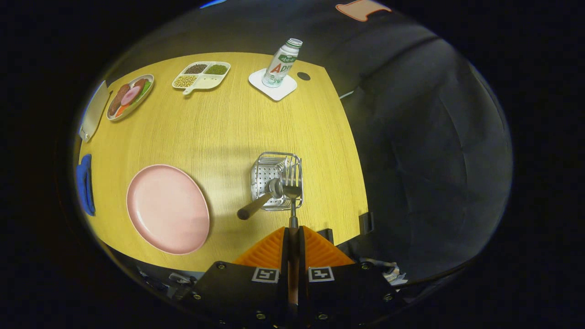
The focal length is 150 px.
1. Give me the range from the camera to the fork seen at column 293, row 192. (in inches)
Approximately 6.9 inches.
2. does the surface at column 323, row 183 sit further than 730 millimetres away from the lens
no
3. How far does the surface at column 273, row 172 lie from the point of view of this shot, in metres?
I'd say 0.334 metres.
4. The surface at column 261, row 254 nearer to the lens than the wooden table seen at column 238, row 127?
yes
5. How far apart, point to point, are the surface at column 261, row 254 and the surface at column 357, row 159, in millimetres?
Approximately 480 millimetres.
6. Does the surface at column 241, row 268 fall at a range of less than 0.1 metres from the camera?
yes
